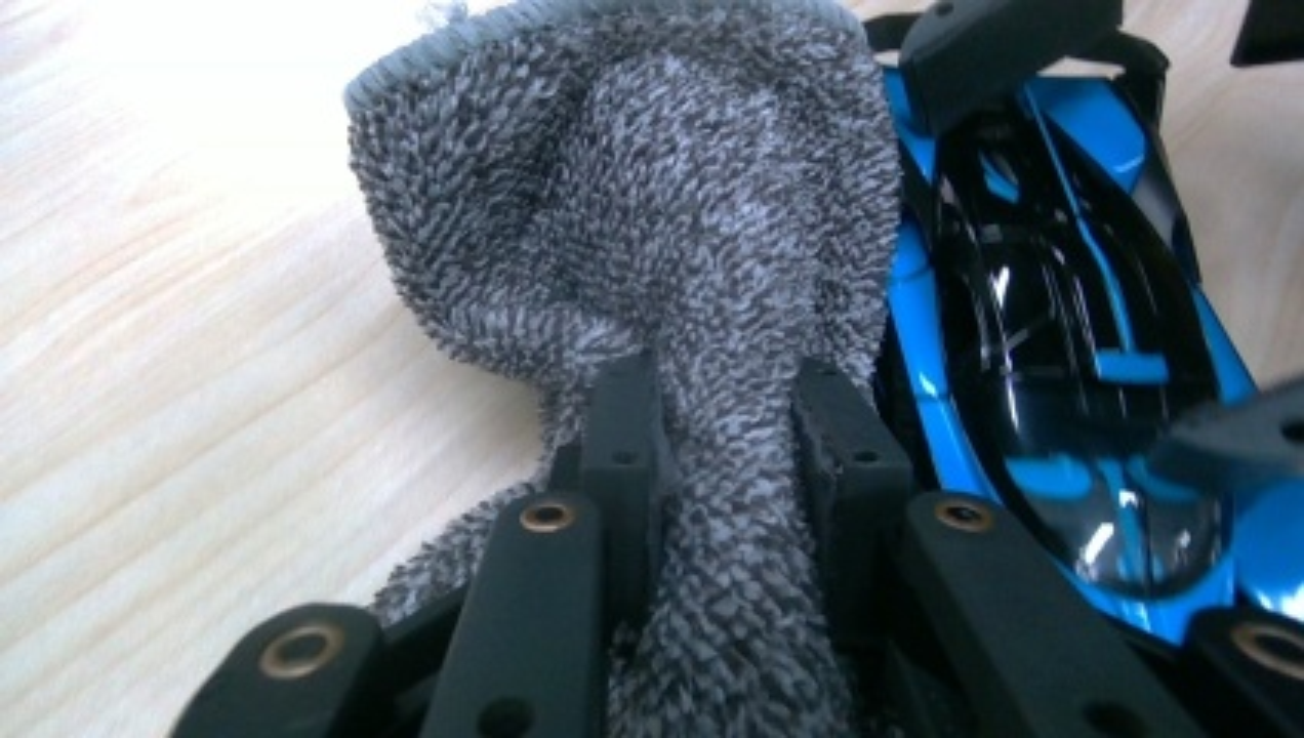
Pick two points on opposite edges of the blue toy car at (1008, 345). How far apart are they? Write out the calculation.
True size: about 5.9 cm
Edge pixels: (879, 388), (1198, 284)
Apparent size = sqrt((1198 - 879)^2 + (388 - 284)^2) = 336 px
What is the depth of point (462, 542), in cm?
8.5
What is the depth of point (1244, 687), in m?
0.049
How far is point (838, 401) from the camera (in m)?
0.081
